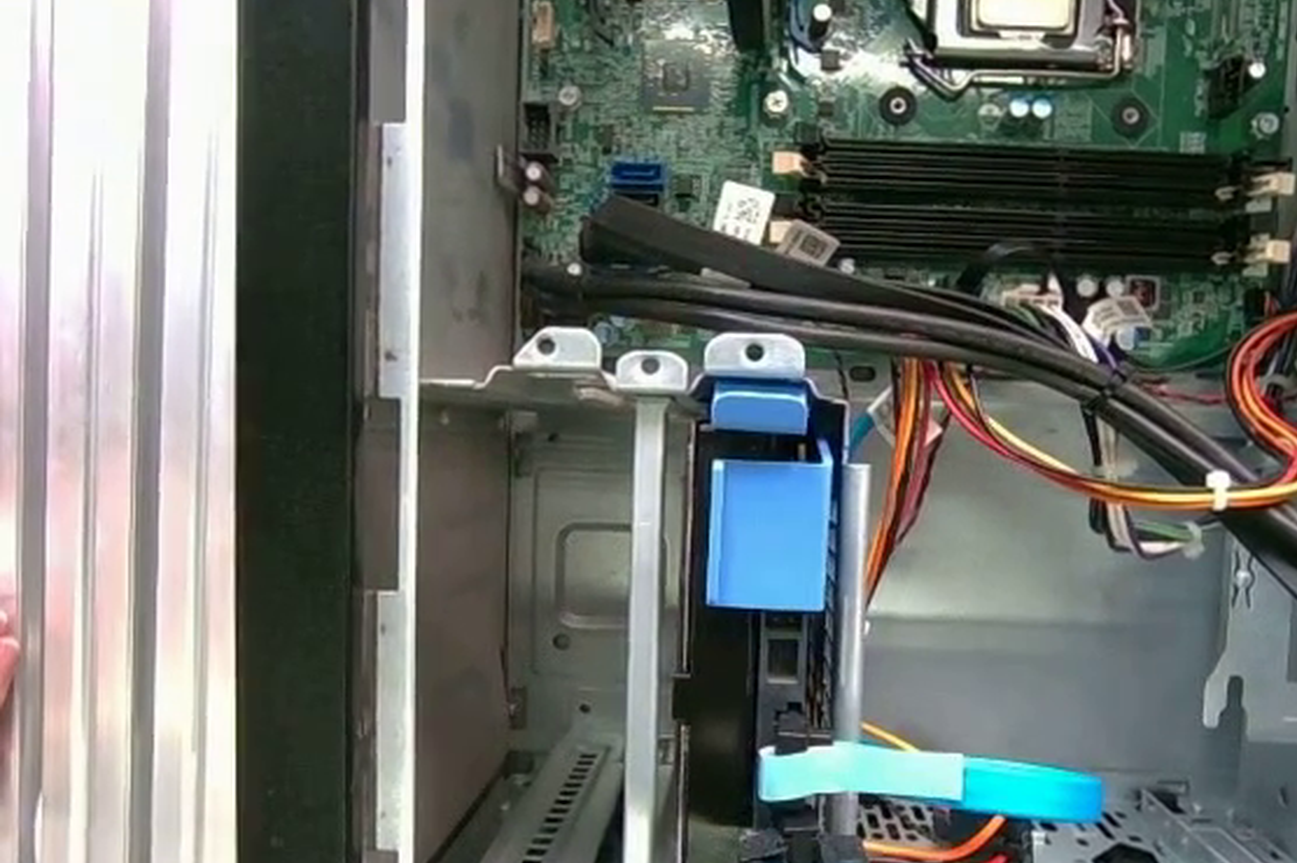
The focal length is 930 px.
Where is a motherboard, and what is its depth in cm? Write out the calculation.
Pixel: (889, 106)
Edge pixels: (521, 149), (1281, 149)
Size in pixels = 1281 - 521 = 760 px
Real size ≈ 24.3 cm
Distance = focal length × real size / size in pixels = 930 × 24.3 / 760 = 29.7 cm
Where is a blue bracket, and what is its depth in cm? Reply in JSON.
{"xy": [983, 784], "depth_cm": 15.6}
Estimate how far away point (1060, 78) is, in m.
0.29
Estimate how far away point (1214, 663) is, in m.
0.27
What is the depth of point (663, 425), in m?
0.17
